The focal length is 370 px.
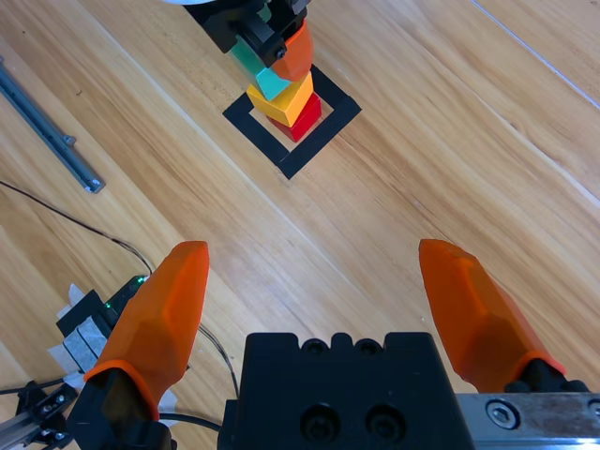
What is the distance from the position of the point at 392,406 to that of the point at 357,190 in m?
0.303

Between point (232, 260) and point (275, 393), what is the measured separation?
11.89 inches

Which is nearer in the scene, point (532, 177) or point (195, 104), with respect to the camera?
point (532, 177)

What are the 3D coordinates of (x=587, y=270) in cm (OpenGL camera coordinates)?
(26.5, -3.5, -33.5)

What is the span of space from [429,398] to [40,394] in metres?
0.443

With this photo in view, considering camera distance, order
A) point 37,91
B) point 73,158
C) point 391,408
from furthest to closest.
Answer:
point 37,91 → point 73,158 → point 391,408

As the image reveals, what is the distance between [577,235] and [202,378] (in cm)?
38.4

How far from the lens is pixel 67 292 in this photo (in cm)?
38.8

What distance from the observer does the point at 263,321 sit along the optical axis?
0.364m

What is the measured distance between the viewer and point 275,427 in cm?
7.0

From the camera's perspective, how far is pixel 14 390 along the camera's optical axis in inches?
15.04

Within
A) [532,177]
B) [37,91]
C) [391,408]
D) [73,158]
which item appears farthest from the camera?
[37,91]

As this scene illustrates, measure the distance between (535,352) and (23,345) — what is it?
18.54 inches

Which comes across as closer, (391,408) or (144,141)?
(391,408)

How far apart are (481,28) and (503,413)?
1.297 ft

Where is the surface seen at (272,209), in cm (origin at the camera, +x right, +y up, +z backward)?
(-2.8, 2.3, -37.1)

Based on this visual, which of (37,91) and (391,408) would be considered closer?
(391,408)

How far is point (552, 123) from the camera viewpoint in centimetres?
34.7

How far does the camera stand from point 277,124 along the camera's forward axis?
0.361m

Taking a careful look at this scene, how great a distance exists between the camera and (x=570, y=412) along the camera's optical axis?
0.260 feet

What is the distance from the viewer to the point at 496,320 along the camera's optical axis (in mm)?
105

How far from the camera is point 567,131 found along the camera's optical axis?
34.5 cm

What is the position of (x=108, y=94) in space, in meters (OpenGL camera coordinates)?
(-0.210, 0.152, -0.400)
